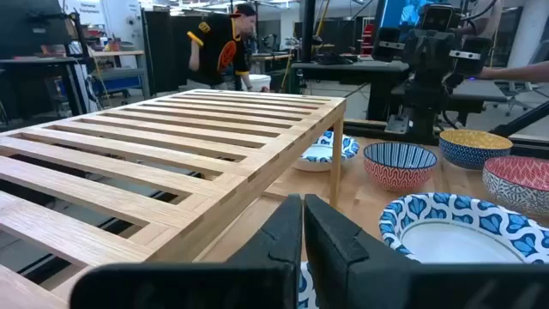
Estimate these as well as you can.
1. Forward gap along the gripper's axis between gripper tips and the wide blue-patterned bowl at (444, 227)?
It's 21.2 cm.
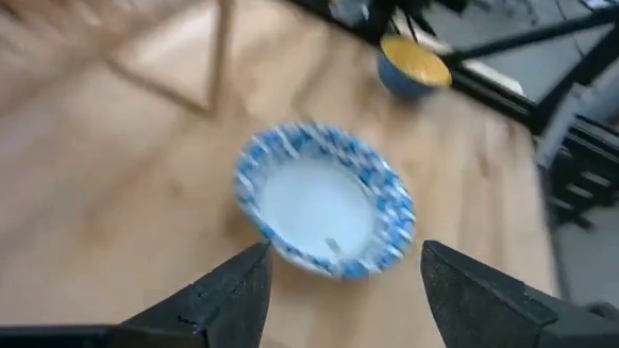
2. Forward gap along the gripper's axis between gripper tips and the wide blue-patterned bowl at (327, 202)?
It's 25.9 cm.
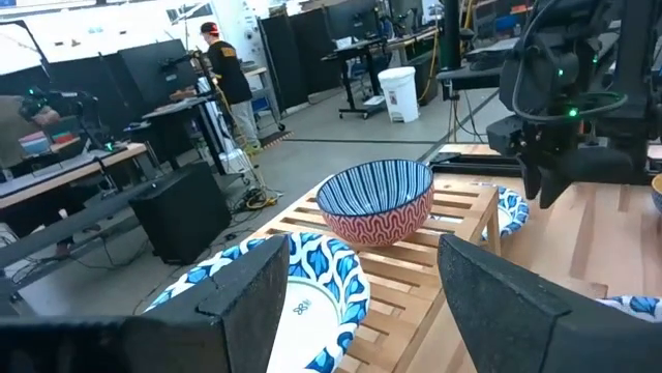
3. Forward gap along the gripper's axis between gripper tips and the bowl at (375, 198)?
It's 27.0 cm.
